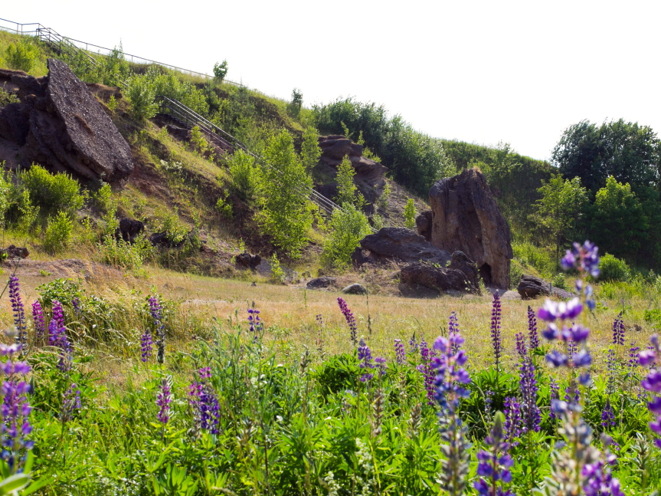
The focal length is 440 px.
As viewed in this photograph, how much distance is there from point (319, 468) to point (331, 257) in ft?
75.6

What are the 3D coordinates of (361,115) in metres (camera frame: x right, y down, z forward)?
(3.34, -14.35, 47.93)

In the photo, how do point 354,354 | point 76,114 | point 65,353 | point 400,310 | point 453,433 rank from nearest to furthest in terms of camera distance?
point 453,433 → point 65,353 → point 354,354 → point 400,310 → point 76,114

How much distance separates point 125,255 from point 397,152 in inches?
1447

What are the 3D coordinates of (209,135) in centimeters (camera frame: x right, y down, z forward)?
(-940, -877, 3485)

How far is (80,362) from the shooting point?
4.19 metres

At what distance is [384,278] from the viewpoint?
20.0m

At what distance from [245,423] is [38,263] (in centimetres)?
1294

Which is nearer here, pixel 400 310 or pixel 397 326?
pixel 397 326

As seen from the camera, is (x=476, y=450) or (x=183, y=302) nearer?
(x=476, y=450)

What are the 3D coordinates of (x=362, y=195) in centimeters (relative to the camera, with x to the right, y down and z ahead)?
(285, -465, 3891)

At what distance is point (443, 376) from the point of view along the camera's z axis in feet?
4.49

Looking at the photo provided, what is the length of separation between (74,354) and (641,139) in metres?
51.5

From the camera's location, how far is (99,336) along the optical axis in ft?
21.2

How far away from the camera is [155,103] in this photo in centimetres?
3343

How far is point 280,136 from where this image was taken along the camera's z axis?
2891 centimetres

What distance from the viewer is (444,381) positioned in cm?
134

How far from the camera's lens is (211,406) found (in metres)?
2.61

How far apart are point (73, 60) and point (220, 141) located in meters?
12.3

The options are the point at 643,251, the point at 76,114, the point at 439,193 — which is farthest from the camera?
the point at 643,251

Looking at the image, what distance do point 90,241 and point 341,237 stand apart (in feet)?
39.5

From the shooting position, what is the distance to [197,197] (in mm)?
27265

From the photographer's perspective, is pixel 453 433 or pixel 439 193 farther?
pixel 439 193
